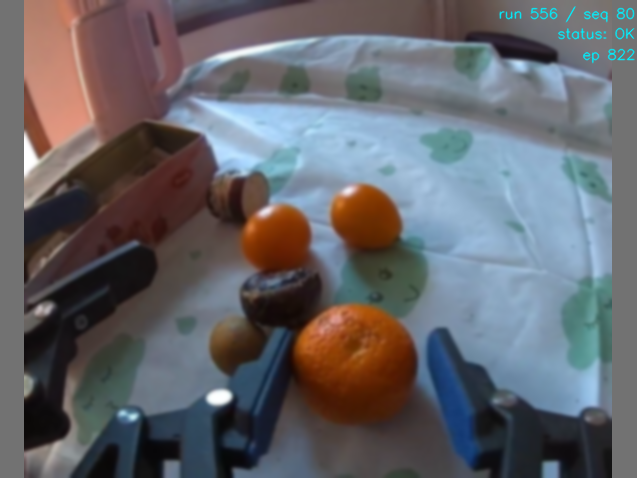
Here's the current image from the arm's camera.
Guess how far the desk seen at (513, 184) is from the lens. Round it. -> Its depth is about 8 inches.
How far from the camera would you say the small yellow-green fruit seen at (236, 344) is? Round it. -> I'd estimate 5 inches.
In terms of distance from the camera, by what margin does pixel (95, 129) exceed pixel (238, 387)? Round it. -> The gap is 13 inches.
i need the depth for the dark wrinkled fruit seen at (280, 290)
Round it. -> 5 inches from the camera.
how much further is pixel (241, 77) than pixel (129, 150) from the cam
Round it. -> by 4 inches
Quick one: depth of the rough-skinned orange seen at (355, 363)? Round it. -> Approximately 4 inches.
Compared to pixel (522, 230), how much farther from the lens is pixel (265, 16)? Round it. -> Pixel (265, 16) sits 39 inches further back.
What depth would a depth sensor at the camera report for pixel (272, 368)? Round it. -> Roughly 4 inches.
